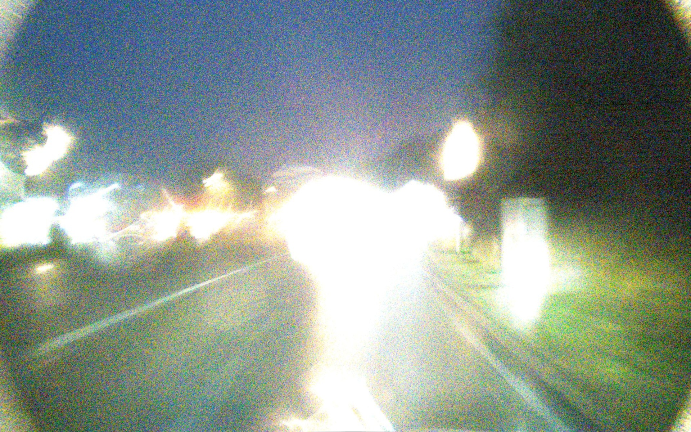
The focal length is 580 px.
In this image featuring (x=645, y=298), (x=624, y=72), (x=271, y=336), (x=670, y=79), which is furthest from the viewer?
(x=624, y=72)

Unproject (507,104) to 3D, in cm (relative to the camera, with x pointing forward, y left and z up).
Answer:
(1896, -511, 336)

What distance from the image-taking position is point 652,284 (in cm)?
881

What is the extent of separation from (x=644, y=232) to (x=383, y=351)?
624cm

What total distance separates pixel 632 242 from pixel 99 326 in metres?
8.98

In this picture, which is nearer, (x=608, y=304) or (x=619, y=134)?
(x=608, y=304)

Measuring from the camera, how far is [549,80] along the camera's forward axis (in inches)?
661

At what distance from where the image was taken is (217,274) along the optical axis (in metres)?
13.9

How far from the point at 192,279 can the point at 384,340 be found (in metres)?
6.78

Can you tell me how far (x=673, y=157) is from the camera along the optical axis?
41.1 ft

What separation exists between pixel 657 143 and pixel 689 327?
7973 millimetres

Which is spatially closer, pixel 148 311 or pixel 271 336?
pixel 271 336

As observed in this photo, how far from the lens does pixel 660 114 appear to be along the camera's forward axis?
13077 mm

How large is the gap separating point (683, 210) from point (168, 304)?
8.59 m

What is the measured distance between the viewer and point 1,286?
11093 millimetres

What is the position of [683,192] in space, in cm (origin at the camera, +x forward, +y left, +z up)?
(1016, -582, 33)

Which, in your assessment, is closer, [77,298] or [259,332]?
[259,332]

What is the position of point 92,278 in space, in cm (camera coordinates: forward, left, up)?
(1268, 565, -137)

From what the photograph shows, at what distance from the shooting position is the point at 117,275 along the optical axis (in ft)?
43.3

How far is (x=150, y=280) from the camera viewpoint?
40.4 ft

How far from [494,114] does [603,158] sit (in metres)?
6.51

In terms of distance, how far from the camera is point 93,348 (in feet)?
20.9

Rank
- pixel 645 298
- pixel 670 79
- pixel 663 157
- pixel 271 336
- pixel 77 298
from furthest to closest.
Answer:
pixel 663 157, pixel 670 79, pixel 77 298, pixel 645 298, pixel 271 336
